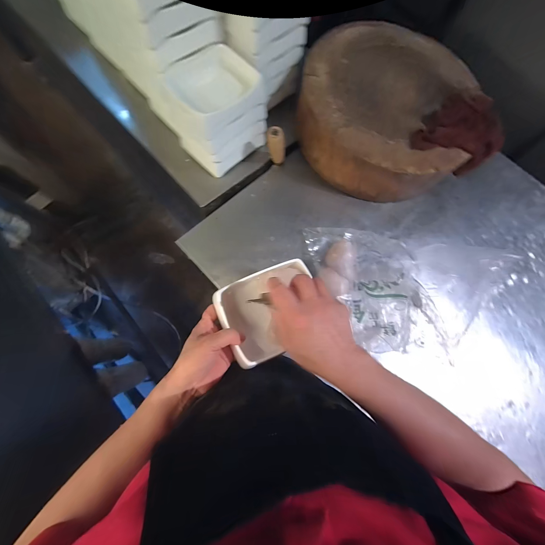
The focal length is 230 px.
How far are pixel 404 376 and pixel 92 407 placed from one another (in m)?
0.730

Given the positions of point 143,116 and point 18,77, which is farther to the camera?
point 18,77

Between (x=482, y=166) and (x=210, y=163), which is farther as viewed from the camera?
(x=482, y=166)

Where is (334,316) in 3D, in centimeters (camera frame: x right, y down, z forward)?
(7.3, 5.1, 27.3)

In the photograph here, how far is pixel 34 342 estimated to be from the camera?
1.847 ft

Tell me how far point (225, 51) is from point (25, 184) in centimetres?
132.0

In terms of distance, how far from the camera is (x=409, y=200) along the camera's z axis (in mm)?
562

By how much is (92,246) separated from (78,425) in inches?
42.23

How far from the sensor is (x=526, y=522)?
0.608ft

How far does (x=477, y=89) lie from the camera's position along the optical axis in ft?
1.604

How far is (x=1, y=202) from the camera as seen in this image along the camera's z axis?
2.854ft

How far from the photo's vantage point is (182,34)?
15.46 inches

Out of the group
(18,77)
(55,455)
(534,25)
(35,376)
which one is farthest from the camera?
(18,77)

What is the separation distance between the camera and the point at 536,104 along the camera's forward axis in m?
0.919

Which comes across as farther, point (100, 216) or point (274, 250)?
point (100, 216)

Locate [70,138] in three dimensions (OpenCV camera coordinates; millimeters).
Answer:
(-1138, -758, 1314)

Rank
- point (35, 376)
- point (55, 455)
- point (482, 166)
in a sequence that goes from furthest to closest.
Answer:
point (482, 166) → point (35, 376) → point (55, 455)

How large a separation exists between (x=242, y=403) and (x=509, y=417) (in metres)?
0.542

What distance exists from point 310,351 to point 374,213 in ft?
1.333

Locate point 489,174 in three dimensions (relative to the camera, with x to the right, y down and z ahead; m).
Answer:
(0.545, -0.247, 0.586)

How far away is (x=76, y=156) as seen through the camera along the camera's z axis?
1.318 metres

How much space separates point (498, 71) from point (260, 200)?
1206 millimetres

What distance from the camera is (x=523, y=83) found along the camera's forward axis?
35.78 inches
